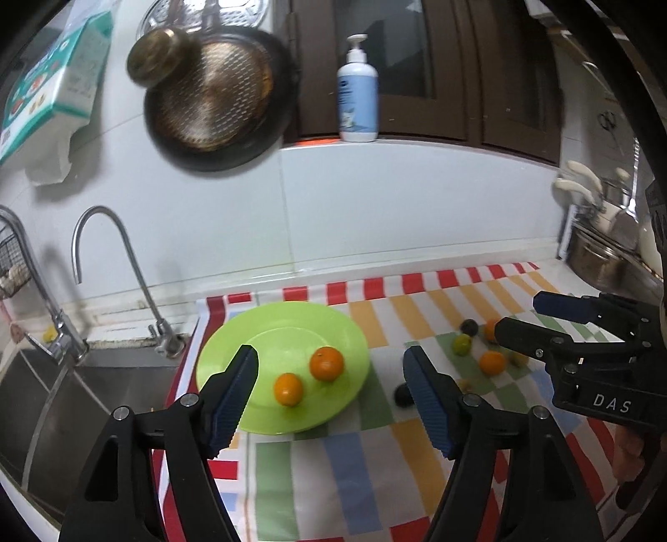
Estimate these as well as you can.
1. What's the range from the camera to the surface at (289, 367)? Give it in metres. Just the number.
0.300
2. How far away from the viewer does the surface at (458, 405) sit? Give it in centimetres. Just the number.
7.2
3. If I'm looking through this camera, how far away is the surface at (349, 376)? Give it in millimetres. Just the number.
274
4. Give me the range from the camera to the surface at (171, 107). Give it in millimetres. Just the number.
220
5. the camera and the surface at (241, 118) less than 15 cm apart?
No
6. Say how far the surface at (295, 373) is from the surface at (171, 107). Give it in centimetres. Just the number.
37.4
